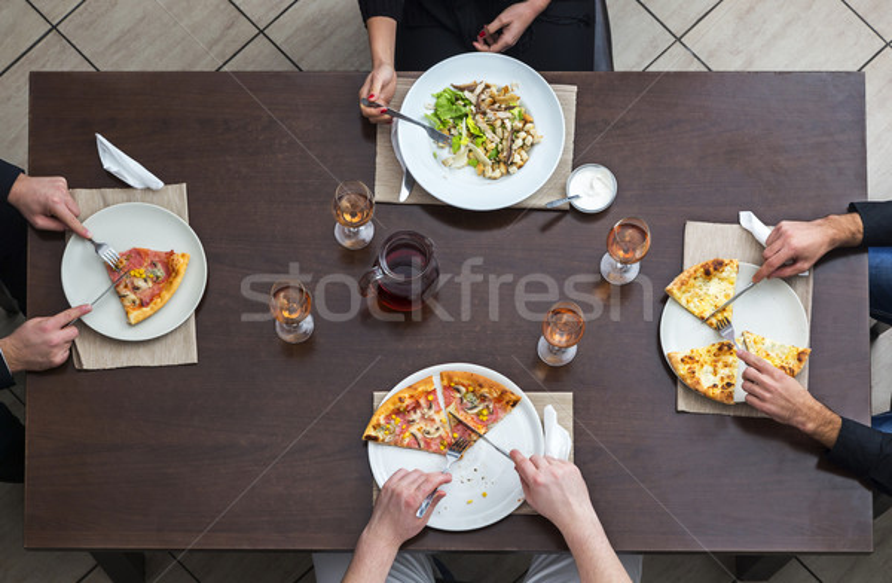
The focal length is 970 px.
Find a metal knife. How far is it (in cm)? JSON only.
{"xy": [406, 173], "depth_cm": 190.5}
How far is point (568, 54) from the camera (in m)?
2.315
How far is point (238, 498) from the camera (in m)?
1.788
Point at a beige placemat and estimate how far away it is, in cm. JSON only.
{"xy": [422, 197], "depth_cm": 190.3}
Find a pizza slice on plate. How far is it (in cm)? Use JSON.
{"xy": [412, 420], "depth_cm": 181.0}
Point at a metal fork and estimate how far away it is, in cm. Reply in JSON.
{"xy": [411, 121], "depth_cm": 189.1}
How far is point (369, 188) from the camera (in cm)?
190.5
